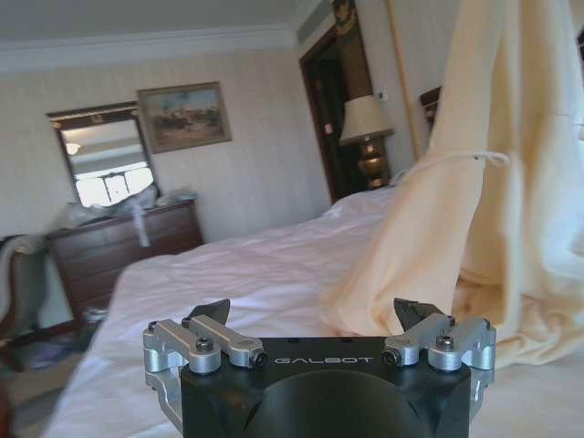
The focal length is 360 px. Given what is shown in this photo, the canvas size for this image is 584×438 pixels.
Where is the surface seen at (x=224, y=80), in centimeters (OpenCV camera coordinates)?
(-72.2, -149.8, 374.5)

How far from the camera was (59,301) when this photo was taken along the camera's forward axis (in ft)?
10.534

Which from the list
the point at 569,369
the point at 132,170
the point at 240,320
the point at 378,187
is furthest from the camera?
the point at 132,170

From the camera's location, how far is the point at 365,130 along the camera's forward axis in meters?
2.716

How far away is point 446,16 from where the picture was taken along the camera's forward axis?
7.249 ft

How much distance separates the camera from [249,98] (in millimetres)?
3848

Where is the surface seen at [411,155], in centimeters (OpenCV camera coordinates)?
(91.9, -53.5, 280.1)

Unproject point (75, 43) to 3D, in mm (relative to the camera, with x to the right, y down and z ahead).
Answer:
(-1956, -1618, 3186)

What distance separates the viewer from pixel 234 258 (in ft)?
4.108

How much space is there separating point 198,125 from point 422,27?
2.238 metres

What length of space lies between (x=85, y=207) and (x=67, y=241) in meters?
0.309

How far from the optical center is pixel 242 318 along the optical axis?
667 millimetres

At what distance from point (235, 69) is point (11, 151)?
2195 mm

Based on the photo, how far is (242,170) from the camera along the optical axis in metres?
3.840

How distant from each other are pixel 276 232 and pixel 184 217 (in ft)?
5.362

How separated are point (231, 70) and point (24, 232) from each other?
8.130ft

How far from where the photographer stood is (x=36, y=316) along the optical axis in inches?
118.13

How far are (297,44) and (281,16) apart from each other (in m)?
0.333

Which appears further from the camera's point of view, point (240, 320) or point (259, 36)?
point (259, 36)

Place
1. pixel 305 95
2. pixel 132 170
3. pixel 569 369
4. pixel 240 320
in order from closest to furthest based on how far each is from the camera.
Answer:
pixel 569 369 < pixel 240 320 < pixel 132 170 < pixel 305 95

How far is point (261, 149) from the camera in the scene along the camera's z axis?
154.10 inches

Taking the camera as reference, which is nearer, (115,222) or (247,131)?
(115,222)

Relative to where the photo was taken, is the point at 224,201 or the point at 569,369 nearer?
the point at 569,369
